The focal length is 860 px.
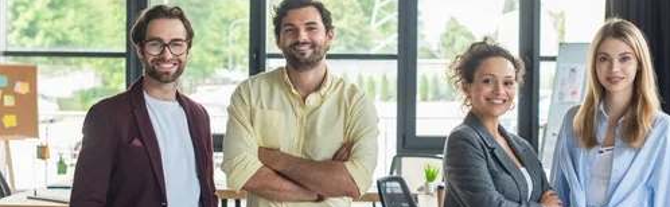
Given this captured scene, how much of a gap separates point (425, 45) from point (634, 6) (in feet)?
5.41

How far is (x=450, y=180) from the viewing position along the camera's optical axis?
8.16 ft

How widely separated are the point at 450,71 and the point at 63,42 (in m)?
5.23

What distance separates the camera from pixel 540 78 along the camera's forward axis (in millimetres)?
6947

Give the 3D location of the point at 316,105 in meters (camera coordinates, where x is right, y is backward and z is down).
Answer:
(-0.06, -2.70, 0.01)

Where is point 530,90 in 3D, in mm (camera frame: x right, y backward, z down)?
(1592, -6918, -104)

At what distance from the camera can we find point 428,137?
276 inches

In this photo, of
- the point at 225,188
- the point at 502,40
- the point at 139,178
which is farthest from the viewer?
the point at 502,40

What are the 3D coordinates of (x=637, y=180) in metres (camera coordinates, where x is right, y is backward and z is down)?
(0.92, -2.59, 0.24)

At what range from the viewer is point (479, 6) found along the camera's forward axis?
22.8ft

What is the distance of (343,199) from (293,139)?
0.25m

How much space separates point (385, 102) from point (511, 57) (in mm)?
4492

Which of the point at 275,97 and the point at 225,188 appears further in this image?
the point at 225,188

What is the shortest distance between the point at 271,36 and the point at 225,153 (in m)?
4.36

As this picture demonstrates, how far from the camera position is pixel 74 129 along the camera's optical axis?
7.19m

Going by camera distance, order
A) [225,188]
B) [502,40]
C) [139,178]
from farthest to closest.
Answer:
[502,40]
[225,188]
[139,178]

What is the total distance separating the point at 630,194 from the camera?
2.58 meters

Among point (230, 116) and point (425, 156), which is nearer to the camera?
point (230, 116)

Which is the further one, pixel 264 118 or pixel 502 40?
pixel 502 40

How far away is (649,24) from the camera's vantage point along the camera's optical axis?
6.34 m

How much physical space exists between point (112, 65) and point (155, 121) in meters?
4.71

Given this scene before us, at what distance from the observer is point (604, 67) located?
2.69m

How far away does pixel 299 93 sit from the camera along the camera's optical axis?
271 cm
